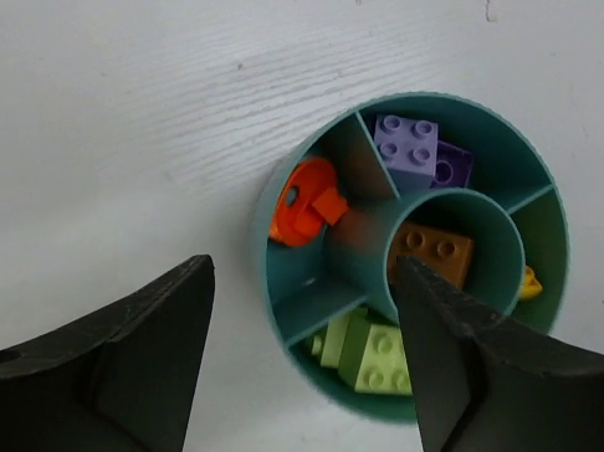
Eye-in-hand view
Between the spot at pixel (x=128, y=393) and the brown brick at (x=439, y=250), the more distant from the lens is the brown brick at (x=439, y=250).
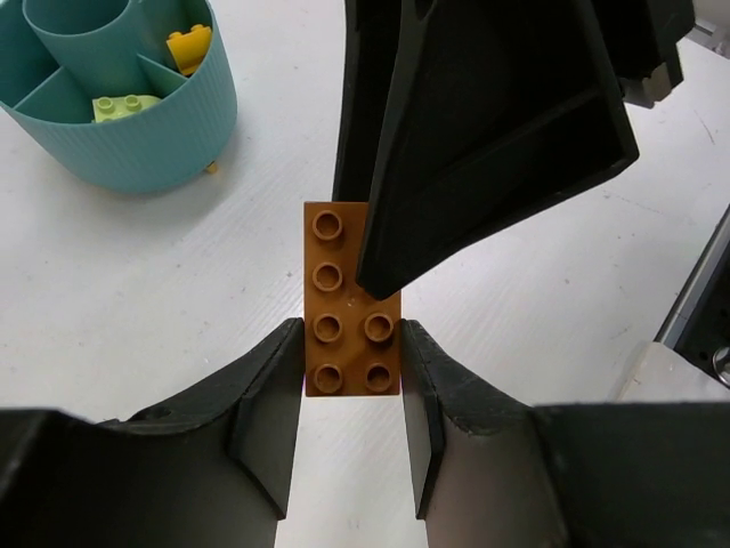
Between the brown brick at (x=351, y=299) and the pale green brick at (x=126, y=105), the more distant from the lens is the pale green brick.
